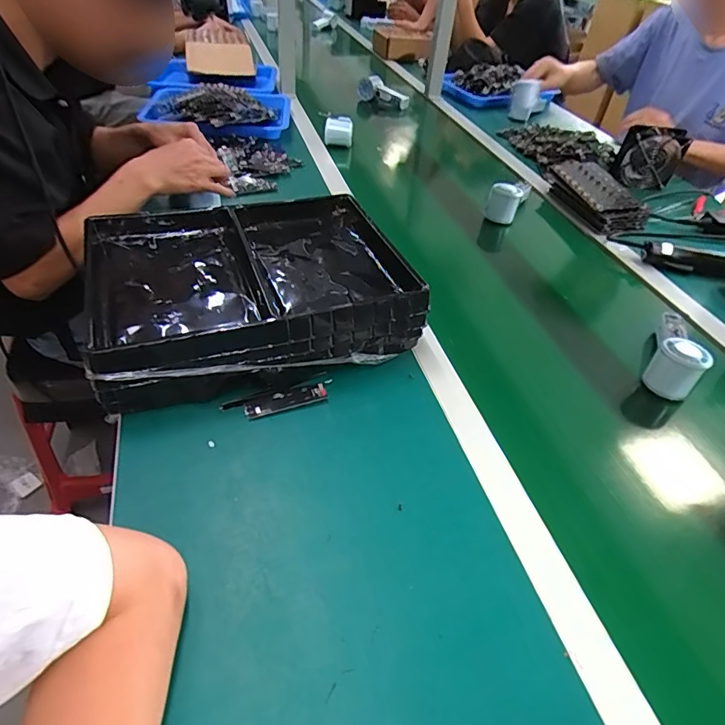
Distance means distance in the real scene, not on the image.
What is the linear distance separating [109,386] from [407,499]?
322 millimetres

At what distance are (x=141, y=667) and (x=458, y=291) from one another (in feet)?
6.434

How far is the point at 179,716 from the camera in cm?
34.0

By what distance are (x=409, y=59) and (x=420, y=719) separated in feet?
6.510

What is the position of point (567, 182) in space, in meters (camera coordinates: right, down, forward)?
(0.435, -0.382, 1.046)

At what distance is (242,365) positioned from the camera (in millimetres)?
539

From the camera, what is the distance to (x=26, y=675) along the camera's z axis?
287 mm

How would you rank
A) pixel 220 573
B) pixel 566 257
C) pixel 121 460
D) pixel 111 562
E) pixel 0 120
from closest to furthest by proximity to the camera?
1. pixel 111 562
2. pixel 220 573
3. pixel 121 460
4. pixel 0 120
5. pixel 566 257

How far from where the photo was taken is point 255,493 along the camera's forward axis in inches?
18.78

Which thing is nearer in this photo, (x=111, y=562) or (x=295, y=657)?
(x=111, y=562)

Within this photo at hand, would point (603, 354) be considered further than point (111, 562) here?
Yes

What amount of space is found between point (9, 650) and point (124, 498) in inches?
7.74

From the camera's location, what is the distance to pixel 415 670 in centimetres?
37.5

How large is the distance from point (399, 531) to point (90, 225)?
568 mm

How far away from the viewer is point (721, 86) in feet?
3.765

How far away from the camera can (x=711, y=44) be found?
3.739 ft

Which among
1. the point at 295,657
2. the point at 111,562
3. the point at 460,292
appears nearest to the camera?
the point at 111,562

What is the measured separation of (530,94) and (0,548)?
4.165ft

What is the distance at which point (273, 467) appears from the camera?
501 mm

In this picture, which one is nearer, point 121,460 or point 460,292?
point 121,460

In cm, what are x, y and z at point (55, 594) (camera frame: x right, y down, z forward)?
(-18.0, 13.6, 28.9)

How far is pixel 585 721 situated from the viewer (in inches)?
14.19

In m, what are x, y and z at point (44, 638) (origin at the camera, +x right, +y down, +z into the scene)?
(-0.182, 0.158, 0.282)
